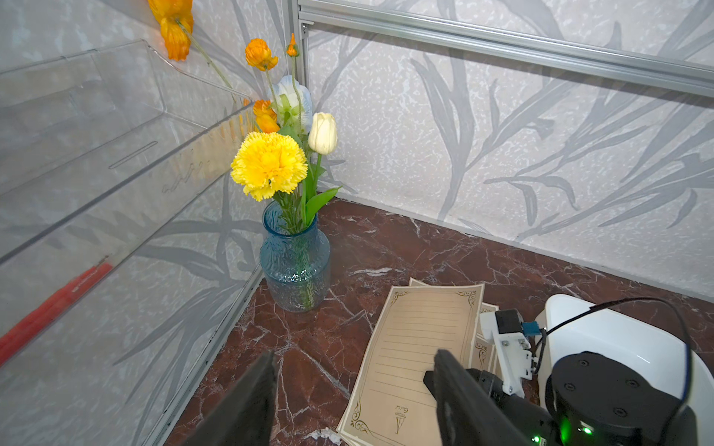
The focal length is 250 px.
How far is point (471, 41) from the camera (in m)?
0.409
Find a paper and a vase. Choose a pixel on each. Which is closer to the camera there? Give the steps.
Paper: at (430, 316), depth ~ 49.6 cm
Vase: at (293, 254), depth ~ 38.5 cm
Compare the depths: 38.5 < 49.6
Closer: vase
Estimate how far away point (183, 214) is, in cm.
35.8
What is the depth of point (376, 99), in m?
0.534
